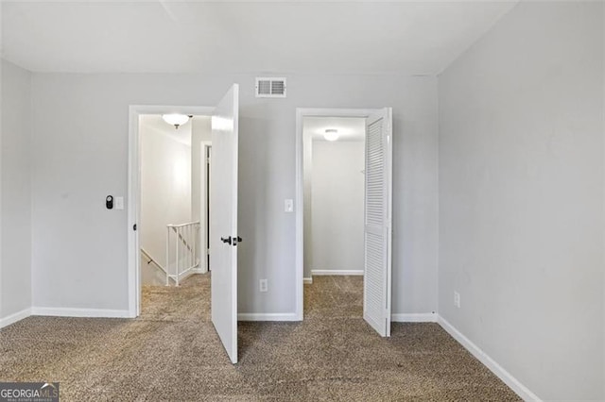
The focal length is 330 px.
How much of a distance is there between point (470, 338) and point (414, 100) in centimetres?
218

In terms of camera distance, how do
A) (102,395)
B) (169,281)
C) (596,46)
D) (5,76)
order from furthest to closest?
(169,281) > (5,76) > (102,395) > (596,46)

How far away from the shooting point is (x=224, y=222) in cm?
258

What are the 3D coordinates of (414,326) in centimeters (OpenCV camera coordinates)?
(105, 118, 309)

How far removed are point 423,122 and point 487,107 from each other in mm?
867

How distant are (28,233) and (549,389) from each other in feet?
14.2

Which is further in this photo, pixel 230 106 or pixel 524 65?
pixel 230 106

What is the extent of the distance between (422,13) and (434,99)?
1.22 m

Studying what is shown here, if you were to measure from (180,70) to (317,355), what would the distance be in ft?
9.19

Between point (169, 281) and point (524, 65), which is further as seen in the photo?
point (169, 281)

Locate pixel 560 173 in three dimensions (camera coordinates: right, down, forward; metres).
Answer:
(1.34, -0.15, 1.72)

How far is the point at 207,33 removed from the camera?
246 cm

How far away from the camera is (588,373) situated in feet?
5.13

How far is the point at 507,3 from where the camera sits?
2.04 metres

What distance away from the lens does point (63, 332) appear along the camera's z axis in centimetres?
285

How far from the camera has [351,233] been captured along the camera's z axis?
5.54 m

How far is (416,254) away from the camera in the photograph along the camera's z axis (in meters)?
3.23

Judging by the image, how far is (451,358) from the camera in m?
2.46

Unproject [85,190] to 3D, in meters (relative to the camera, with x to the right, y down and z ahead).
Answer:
(-2.13, -0.11, 3.25)

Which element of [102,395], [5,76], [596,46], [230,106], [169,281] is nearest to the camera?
[596,46]

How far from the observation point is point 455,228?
287cm

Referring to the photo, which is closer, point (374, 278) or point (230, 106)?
point (230, 106)

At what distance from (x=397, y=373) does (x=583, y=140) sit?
5.75 feet
